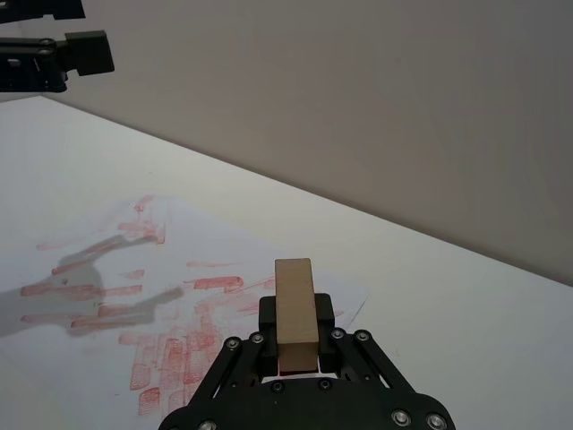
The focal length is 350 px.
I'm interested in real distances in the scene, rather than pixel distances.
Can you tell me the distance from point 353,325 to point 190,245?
0.175 m

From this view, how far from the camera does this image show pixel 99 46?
0.189 meters

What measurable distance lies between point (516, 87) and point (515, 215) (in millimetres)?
124

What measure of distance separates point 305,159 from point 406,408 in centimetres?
37.6

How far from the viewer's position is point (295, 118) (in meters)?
0.439

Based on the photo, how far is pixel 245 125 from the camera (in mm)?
482

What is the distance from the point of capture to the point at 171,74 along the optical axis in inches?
20.41

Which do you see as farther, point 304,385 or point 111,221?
point 111,221

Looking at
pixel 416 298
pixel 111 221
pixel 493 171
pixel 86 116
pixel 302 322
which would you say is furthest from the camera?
pixel 86 116

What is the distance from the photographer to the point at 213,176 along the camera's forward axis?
0.473m

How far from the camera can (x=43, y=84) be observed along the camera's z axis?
0.181 meters

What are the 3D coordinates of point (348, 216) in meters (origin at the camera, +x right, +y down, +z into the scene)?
(0.071, 0.001, 0.413)

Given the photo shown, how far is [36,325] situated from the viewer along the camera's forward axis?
10.36 inches

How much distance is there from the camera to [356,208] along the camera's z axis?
44.0 centimetres

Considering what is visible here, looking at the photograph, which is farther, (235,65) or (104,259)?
(235,65)

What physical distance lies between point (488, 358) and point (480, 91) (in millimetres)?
237

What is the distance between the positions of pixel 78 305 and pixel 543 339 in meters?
0.377

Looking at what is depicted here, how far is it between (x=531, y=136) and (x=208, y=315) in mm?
330

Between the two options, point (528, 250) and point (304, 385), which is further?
point (528, 250)

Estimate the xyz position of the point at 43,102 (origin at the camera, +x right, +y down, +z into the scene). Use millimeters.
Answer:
(-483, -222, 686)

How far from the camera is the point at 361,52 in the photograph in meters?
0.372

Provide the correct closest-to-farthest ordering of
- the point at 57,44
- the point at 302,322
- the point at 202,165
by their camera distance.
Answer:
the point at 302,322 → the point at 57,44 → the point at 202,165

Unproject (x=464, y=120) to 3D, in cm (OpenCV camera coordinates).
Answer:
(17.4, -9.4, 34.5)
